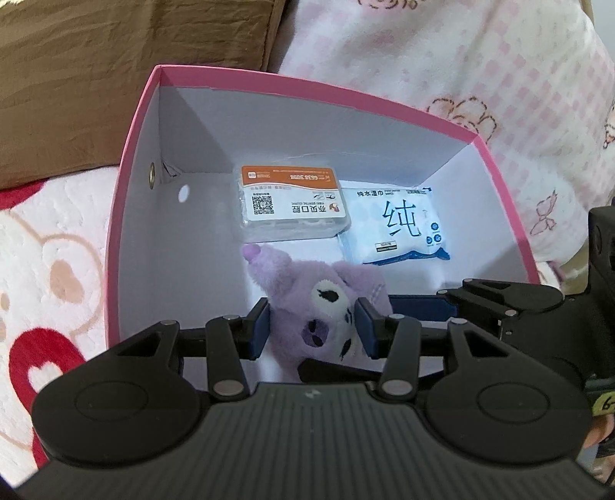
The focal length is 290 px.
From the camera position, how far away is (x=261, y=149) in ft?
0.69

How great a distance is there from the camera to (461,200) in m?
0.26

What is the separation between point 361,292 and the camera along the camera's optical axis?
15.6cm

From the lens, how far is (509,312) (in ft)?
0.40

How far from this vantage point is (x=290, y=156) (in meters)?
0.23

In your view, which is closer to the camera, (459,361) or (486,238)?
(459,361)

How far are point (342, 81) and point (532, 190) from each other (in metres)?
0.28

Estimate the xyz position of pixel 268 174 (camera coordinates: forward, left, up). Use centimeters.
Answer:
(21.2, 3.2, 4.7)

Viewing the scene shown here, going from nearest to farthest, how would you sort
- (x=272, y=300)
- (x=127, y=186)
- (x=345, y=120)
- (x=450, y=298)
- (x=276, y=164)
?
(x=127, y=186), (x=272, y=300), (x=450, y=298), (x=345, y=120), (x=276, y=164)

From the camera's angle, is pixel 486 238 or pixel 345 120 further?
pixel 486 238

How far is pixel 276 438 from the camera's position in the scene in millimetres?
45

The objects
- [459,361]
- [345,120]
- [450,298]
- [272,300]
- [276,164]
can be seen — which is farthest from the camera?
[276,164]

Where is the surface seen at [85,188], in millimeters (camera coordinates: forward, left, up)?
(176, 181, 39)

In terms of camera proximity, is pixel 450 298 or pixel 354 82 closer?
pixel 450 298

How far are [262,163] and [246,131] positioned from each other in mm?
37

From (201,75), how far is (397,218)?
0.661 ft

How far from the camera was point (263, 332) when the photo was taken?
12.0cm

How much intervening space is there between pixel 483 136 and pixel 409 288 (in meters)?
0.18

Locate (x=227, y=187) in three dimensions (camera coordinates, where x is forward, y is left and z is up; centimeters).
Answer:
(22.7, 6.9, 4.1)

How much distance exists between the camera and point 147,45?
0.422 ft

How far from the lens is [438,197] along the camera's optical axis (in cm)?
28.7

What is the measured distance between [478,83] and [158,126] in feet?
0.90

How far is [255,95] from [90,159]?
14.3 centimetres
